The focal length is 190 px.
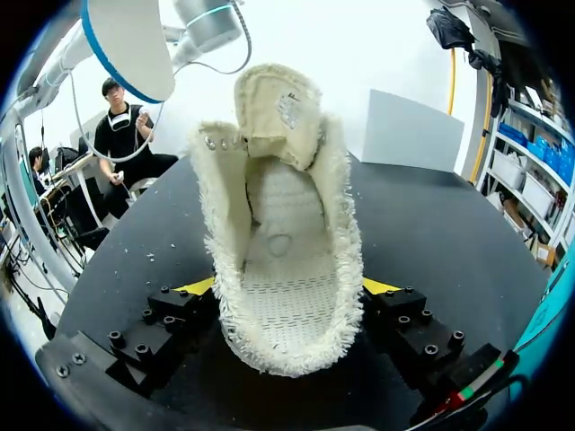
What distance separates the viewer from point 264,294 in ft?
0.351

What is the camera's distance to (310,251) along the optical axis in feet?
0.441

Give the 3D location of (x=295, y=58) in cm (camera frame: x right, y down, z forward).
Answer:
(4.7, -116.5, 107.7)

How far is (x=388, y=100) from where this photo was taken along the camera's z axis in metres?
0.258

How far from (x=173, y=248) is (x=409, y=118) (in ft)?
1.366

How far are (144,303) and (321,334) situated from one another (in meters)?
0.125

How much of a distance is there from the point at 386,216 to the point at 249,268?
156mm

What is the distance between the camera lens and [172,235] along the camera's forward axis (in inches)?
6.34

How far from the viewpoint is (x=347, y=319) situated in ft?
0.231

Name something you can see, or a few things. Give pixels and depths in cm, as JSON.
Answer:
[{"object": "padded tongue", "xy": [274, 108], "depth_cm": 13.9}]

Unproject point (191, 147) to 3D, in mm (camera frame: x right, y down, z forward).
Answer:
(-57, -39, 97)

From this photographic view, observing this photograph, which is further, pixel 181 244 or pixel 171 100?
pixel 171 100

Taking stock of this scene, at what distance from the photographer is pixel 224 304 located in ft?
0.239

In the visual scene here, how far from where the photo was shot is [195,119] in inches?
53.12

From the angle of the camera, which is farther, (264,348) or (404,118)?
(404,118)

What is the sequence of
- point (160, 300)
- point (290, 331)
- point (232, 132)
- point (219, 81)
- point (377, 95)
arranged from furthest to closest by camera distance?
point (219, 81) → point (377, 95) → point (232, 132) → point (290, 331) → point (160, 300)

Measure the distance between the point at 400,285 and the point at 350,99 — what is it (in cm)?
36.6

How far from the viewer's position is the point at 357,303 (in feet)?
0.241
